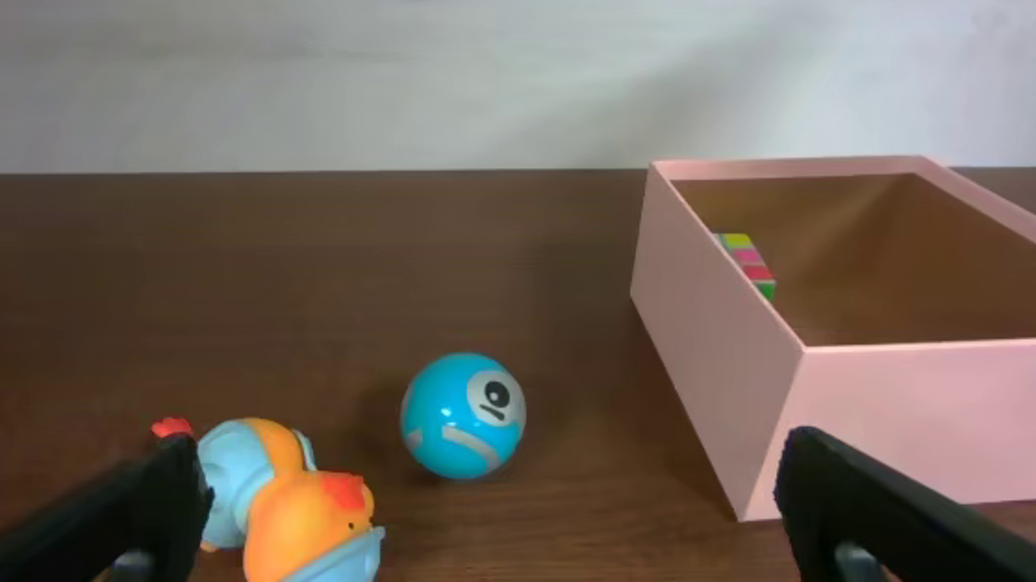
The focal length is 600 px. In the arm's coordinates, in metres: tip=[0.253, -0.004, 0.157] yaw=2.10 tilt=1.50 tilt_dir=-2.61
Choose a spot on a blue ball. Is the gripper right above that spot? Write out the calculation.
Blue ball: at (462, 403)
Going straight down, the gripper lands: below the image
Offset right in the image ≈ -0.013 m
Offset up in the image ≈ 0.127 m
Image right, in the arm's axes = (cos(yaw), sin(yaw)) = (cos(2.10), sin(2.10)) = (-0.505, 0.863)
Image up, in the arm's axes = (-sin(yaw), cos(yaw)) = (-0.863, -0.505)
Move = offset right × image right + offset up × image up = -0.013 × (-0.505, 0.863) + 0.127 × (-0.863, -0.505) = (-0.103, -0.075) m
Goal = tip + move = (0.253, -0.004) + (-0.103, -0.075) = (0.150, -0.079) m
Distance to move = √((-0.103)² + (-0.075)²) = 0.127 m
Lined up (within 0.02 m)? 0.127 ≥ 0.02, so no
